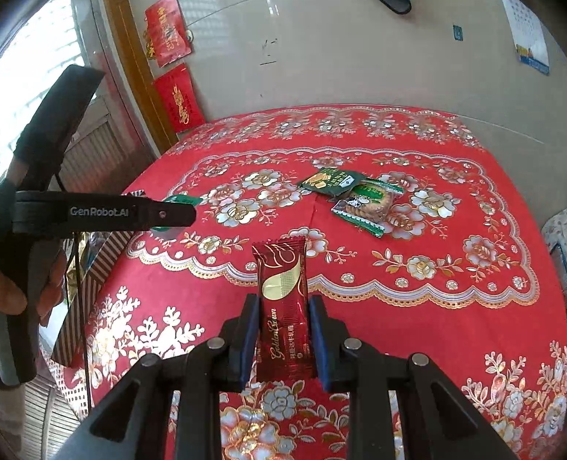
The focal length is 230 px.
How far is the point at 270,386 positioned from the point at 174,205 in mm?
155

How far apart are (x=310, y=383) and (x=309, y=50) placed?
709 millimetres

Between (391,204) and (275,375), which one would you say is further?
(391,204)

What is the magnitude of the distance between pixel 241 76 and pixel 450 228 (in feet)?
2.278

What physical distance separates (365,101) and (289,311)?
64.8 cm

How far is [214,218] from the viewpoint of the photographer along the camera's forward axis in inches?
11.81

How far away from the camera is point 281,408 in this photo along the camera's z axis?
0.422 ft

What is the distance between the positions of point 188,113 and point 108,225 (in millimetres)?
800

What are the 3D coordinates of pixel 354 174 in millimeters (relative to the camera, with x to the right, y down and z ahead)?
(85, -68, 259)

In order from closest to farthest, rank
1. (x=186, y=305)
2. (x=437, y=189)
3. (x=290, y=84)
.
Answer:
(x=186, y=305) → (x=437, y=189) → (x=290, y=84)

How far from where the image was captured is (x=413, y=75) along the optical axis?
17.24 inches

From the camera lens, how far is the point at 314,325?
0.094 m

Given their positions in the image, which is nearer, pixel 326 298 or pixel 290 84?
pixel 326 298

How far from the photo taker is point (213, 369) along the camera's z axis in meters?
0.066

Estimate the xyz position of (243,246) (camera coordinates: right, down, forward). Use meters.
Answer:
(-0.045, 0.018, 0.252)

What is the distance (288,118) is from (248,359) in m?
0.575

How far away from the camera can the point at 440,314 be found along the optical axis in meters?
0.148

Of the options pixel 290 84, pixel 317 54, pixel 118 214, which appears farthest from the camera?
pixel 290 84

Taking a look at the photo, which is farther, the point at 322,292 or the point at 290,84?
the point at 290,84

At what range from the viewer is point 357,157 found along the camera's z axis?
34.2 centimetres

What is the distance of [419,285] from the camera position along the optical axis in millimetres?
173

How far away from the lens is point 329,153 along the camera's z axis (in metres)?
0.365

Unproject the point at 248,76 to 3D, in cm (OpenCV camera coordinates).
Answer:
(-10.7, -47.9, 58.2)
